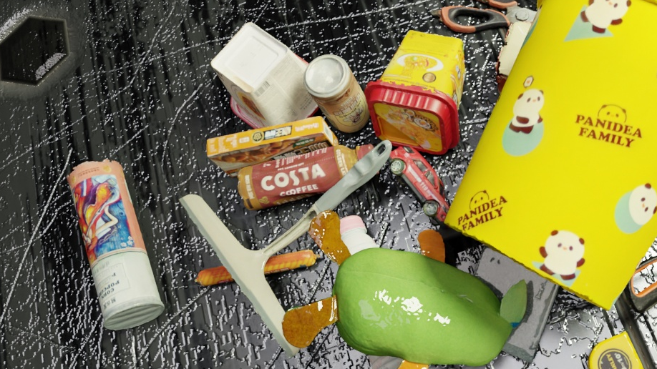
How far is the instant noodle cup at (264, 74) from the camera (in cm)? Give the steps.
Edge pixels: (226, 43), (309, 116)
True size ≈ 14.3 cm
Size in pixels = sqrt((309 - 226)^2 + (116 - 43)^2) = 111 px
Focal length ≈ 660 px
Depth = focal length * true size / size in pixels = 660 * 14.3 / 111 = 85.0 cm
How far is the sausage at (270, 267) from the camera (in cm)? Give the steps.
Edge pixels: (195, 279), (318, 256)
True size ≈ 15.8 cm
Size in pixels = sqrt((318 - 195)^2 + (279 - 256)^2) = 125 px
Depth = focal length * true size / size in pixels = 660 * 15.8 / 125 = 83.4 cm
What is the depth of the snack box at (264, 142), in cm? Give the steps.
Edge pixels: (210, 159), (334, 133)
True size ≈ 16.3 cm
Size in pixels = sqrt((334 - 210)^2 + (159 - 133)^2) = 127 px
Depth = focal length * true size / size in pixels = 660 * 16.3 / 127 = 84.7 cm
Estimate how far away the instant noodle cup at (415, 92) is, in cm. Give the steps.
Edge pixels: (415, 30), (415, 148)
True size ≈ 14.9 cm
Size in pixels = 148 - 30 = 118 px
Depth = focal length * true size / size in pixels = 660 * 14.9 / 118 = 83.3 cm
